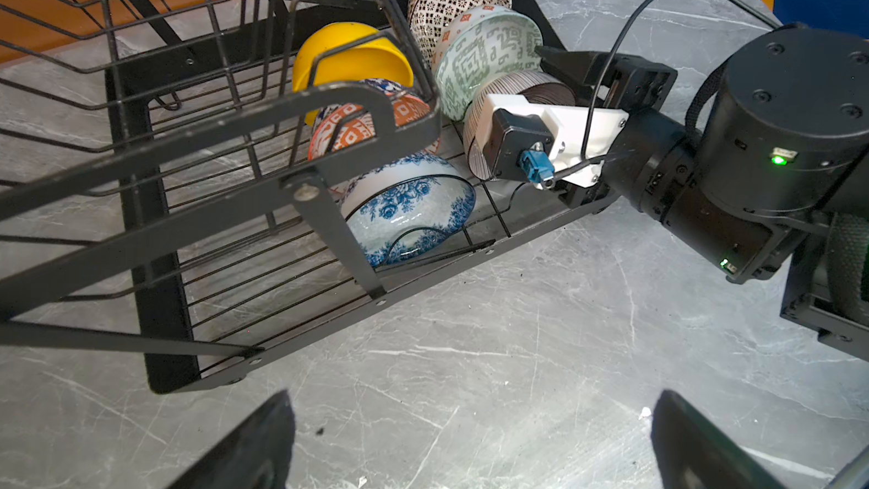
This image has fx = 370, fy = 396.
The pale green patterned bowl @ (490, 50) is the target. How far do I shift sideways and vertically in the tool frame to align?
right by 0.7 inches, then up by 2.0 inches
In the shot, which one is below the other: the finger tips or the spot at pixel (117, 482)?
the spot at pixel (117, 482)
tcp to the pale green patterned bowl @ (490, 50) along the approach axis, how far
11.6 inches
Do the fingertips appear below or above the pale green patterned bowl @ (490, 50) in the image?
below
